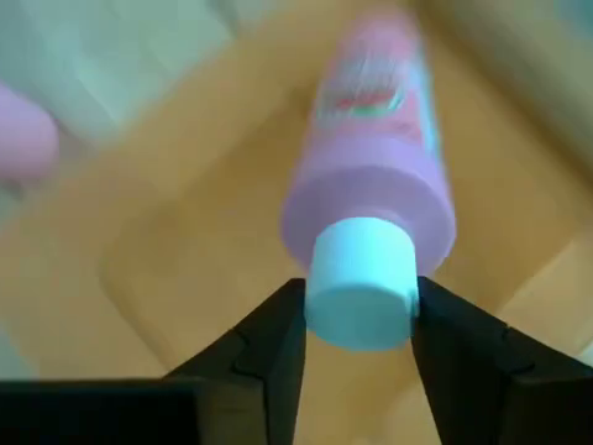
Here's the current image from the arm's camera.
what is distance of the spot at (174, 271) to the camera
About 0.224m.
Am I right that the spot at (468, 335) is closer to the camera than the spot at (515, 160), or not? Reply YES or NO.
YES.
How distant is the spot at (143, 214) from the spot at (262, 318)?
About 0.171m.
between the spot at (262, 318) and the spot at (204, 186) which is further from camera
The spot at (204, 186).
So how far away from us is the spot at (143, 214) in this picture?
About 0.229m.
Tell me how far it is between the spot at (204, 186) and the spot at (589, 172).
About 0.210m.
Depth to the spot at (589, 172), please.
About 0.202m.
